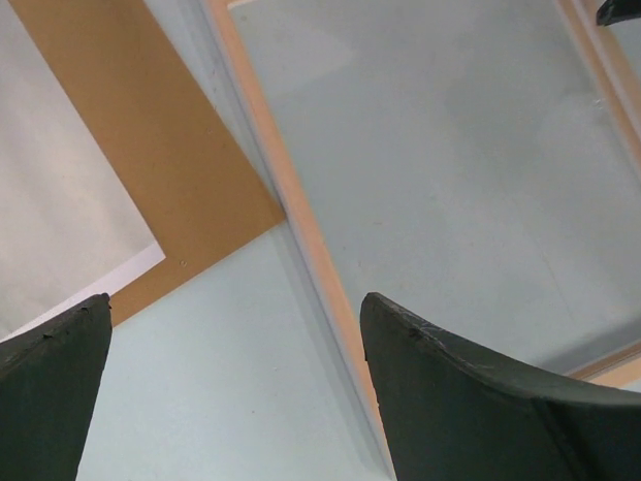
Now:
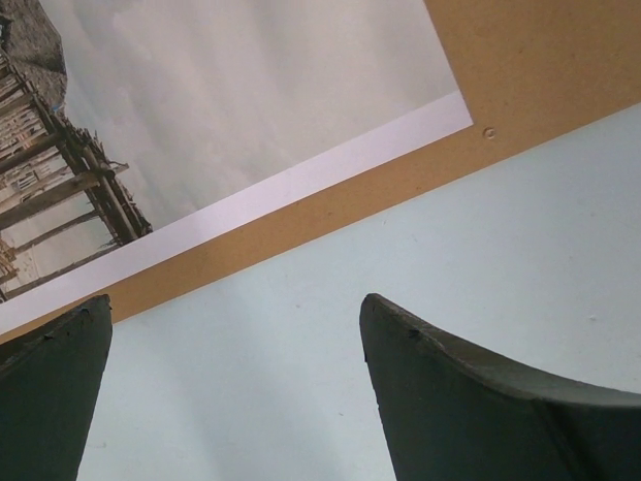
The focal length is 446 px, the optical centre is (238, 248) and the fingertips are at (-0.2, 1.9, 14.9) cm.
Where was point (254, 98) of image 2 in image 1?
[44, 257]
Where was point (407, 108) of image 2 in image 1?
[133, 253]
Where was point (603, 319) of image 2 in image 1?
[282, 368]
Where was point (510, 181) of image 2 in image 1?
[202, 289]
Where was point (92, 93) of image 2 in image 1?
out of view
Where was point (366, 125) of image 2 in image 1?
[111, 266]
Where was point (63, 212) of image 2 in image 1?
out of view
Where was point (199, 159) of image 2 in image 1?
[10, 298]
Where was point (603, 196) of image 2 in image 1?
[255, 292]
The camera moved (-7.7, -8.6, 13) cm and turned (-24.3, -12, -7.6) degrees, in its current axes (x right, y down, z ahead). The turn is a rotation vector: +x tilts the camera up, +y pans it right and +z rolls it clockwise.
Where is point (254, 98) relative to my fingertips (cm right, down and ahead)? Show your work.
In image 1: (44, 257)
Lens distortion: small
Corrected for the turn = (44, 257) rotated by (24.3, 12, 7.6) degrees = (149, 42)
Shift in x = 149 - 254 = -105 px
Pixels from centre = 149 - 238 = -89 px
Depth = (focal length * move right - pixels from centre * move ahead) / shift = (446 * (-7.7) - (-89) * 13) / (-105) = (-3434.2 - (-1157)) / (-105) = -2277.2 / (-105) = 21.7 cm
Right of the camera = (x - centre x) * depth / focal length = (254 - 238) * 21.7 / 446 = 0.8 cm
Down from the camera = (y - centre y) * depth / focal length = (98 - 248) * 21.7 / 446 = -7.3 cm
From the fingertips = (right, down, depth) - fingertips = (0.8, -7.3, 21.7) - (-0.2, 1.9, 14.9) = (1.0, -9.2, 6.8) cm
Would closing now pinch that exact spot? no
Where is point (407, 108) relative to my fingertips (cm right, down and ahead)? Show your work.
In image 1: (133, 253)
Lens distortion: small
Corrected for the turn = (133, 253) rotated by (24.3, 12, 7.6) degrees = (238, 46)
Shift in x = 238 - 407 = -169 px
Pixels from centre = 238 - 238 = 0 px
Depth = (focal length * move right - pixels from centre * move ahead) / shift = (446 * (-7.7) - 0 * 13) / (-169) = (-3434.2 - 0) / (-169) = -3434.2 / (-169) = 20.3 cm
Right of the camera = (x - centre x) * depth / focal length = (407 - 238) * 20.3 / 446 = 7.7 cm
Down from the camera = (y - centre y) * depth / focal length = (108 - 248) * 20.3 / 446 = -6.4 cm
From the fingertips = (right, down, depth) - fingertips = (7.7, -6.4, 20.3) - (-0.2, 1.9, 14.9) = (7.9, -8.3, 5.4) cm
Would closing now pinch that exact spot? no
